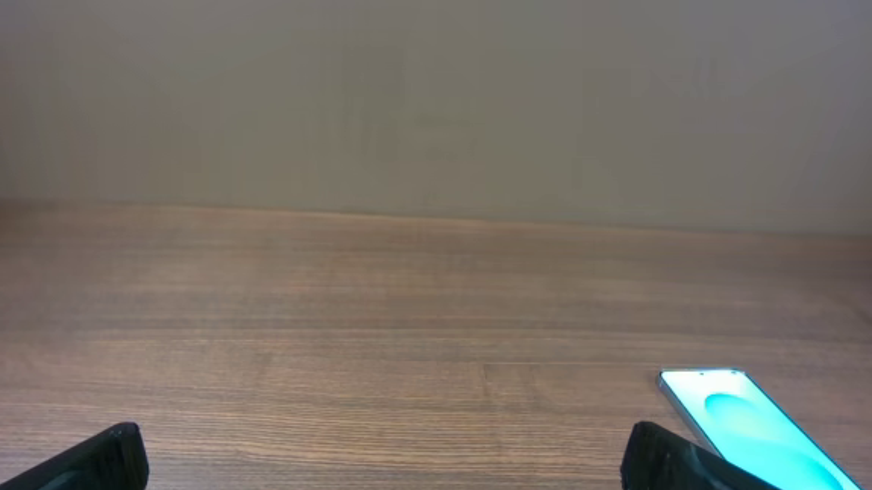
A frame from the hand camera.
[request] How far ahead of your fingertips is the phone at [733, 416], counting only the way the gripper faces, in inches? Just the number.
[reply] 7.4
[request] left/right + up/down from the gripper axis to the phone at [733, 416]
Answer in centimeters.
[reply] right: 23.8, down: 16.4
